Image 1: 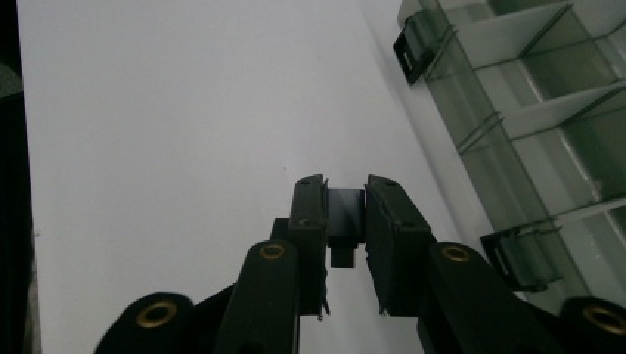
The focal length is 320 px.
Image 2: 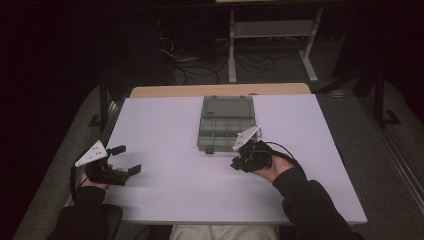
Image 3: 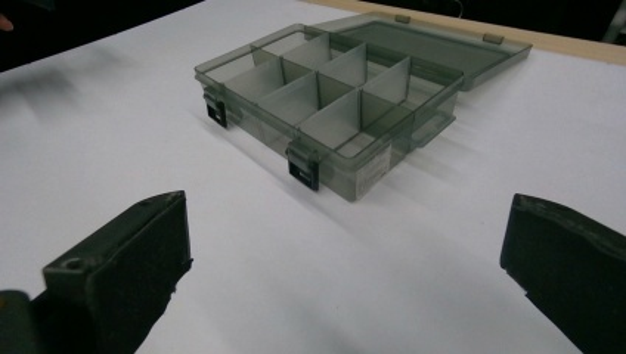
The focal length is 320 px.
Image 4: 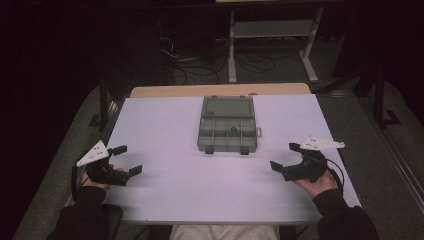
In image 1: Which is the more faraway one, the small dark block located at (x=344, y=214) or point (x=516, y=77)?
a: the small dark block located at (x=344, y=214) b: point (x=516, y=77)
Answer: b
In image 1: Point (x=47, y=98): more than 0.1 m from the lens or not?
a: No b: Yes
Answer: b
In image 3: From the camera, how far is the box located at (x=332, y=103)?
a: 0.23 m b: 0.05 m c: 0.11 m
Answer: a
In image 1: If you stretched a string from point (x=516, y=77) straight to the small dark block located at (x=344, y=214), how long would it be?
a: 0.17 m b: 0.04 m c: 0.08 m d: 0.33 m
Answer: a
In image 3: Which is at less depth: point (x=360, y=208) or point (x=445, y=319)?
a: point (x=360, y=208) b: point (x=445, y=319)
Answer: b
